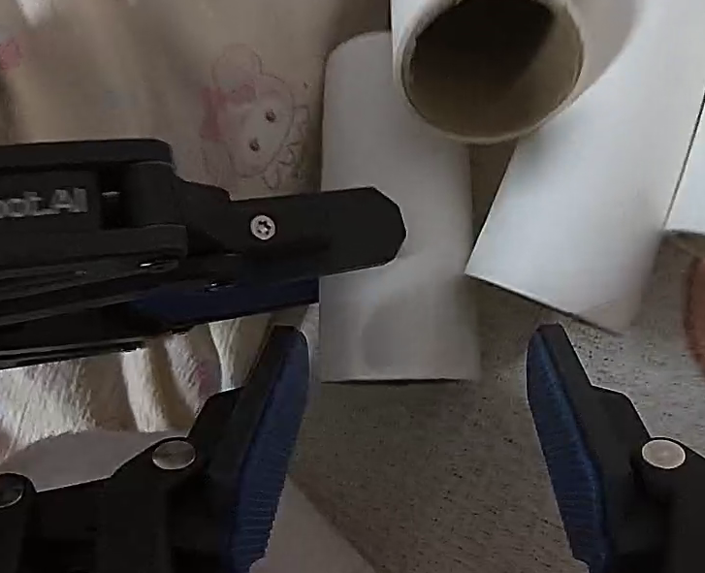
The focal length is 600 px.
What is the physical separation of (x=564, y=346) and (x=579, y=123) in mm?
54

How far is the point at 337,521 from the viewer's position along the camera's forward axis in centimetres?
18.6

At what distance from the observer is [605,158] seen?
12.5 cm

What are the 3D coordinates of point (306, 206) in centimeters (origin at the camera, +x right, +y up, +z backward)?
(-0.9, 1.6, -12.2)

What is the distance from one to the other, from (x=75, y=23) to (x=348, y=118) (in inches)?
3.79

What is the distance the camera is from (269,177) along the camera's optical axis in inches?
7.16

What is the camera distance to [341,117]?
164 mm

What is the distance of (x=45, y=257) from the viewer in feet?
0.25

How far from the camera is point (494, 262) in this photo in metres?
0.14

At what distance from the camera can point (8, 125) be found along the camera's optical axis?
16.0cm

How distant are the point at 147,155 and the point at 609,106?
101 millimetres

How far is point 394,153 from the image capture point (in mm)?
155

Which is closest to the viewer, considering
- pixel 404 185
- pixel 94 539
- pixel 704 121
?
pixel 94 539

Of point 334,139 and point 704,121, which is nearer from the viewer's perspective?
point 704,121

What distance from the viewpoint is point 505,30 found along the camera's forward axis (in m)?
0.13

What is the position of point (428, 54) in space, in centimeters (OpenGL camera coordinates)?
(1.8, 5.5, -13.3)

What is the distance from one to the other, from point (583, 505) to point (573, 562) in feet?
0.28

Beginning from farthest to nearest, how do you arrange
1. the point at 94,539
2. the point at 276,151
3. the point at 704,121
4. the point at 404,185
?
the point at 276,151
the point at 404,185
the point at 704,121
the point at 94,539

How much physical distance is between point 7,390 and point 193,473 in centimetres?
14.2

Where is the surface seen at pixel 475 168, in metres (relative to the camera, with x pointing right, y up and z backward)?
(0.035, 0.034, -0.165)

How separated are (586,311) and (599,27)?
70 mm

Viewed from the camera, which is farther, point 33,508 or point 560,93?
point 560,93

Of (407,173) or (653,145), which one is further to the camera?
(407,173)
